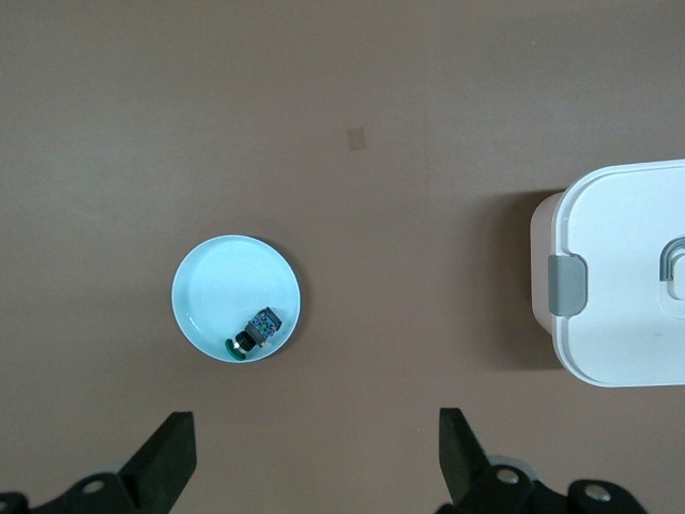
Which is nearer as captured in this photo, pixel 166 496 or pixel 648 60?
pixel 166 496

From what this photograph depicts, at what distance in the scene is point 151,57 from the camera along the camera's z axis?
1.874ft

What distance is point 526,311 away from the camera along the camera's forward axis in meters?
0.59

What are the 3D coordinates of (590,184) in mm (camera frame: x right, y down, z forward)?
(249, -78, 419)

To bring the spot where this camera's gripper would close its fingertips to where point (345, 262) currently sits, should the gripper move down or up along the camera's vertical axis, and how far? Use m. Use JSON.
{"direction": "up", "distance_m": 0.060}

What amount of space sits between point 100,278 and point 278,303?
0.892 feet

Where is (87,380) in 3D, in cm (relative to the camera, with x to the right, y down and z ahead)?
(-39.9, 18.4, 63.4)

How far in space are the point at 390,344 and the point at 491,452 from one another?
0.23m

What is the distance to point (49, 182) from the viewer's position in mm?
599

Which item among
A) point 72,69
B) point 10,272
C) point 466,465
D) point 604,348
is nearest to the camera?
point 466,465

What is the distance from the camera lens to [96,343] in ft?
2.05

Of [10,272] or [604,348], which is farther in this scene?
[10,272]

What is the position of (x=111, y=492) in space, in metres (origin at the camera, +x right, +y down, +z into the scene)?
(-0.058, 0.057, 0.101)

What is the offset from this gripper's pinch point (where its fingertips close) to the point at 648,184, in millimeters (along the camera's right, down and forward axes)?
(315, -140, 249)

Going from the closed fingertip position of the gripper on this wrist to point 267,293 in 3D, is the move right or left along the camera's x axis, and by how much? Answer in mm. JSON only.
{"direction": "left", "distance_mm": 104}

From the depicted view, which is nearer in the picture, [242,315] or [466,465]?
[466,465]

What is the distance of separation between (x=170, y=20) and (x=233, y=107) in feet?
0.47

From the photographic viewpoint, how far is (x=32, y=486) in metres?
0.66

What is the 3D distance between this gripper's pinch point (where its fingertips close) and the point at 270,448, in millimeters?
531

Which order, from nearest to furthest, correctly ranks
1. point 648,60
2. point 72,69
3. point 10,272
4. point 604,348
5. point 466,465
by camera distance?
point 466,465
point 604,348
point 648,60
point 72,69
point 10,272

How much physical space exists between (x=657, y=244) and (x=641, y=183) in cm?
6.5

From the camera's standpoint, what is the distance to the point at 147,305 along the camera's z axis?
61.5 cm

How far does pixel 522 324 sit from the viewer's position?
0.59 metres

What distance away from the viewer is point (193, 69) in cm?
57.0

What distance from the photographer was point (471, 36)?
0.55 meters

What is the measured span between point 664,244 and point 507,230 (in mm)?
188

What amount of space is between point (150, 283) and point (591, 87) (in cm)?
67.5
